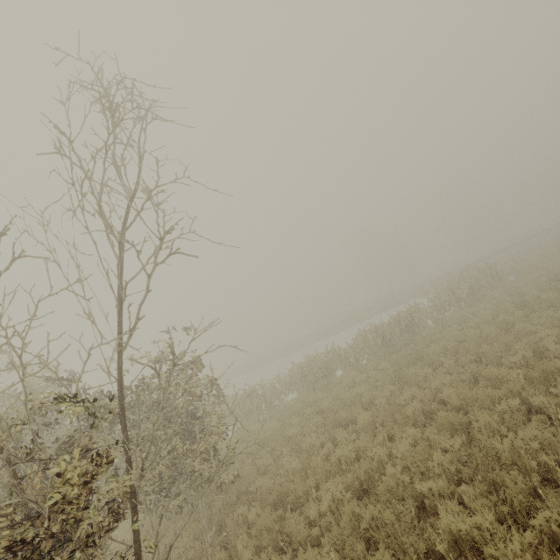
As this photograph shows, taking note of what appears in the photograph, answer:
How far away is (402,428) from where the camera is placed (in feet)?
24.7

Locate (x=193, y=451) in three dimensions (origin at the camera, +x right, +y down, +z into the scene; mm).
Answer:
(-2539, 5039, 8217)

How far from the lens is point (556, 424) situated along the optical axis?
17.0 feet

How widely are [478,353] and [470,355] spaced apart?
36 centimetres

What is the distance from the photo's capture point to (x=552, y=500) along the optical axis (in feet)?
13.3

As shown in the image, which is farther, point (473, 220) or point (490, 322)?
point (473, 220)

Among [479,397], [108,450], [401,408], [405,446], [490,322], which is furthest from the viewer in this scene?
[490,322]

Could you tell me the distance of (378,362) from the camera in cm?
1432

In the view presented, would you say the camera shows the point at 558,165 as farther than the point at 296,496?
Yes

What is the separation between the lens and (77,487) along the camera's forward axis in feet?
9.27

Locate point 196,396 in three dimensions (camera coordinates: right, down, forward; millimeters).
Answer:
(-2554, 3589, 8615)

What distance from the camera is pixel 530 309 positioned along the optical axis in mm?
11716

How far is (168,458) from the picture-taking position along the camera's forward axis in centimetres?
773

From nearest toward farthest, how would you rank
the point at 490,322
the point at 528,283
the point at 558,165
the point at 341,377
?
the point at 490,322 → the point at 341,377 → the point at 528,283 → the point at 558,165

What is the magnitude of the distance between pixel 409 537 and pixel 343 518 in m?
1.09

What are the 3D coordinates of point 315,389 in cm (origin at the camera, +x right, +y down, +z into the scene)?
(189, 591, 1508)

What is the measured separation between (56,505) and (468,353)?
11812mm

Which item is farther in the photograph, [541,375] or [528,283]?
[528,283]

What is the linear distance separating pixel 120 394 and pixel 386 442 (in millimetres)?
6608

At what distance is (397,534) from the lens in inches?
172
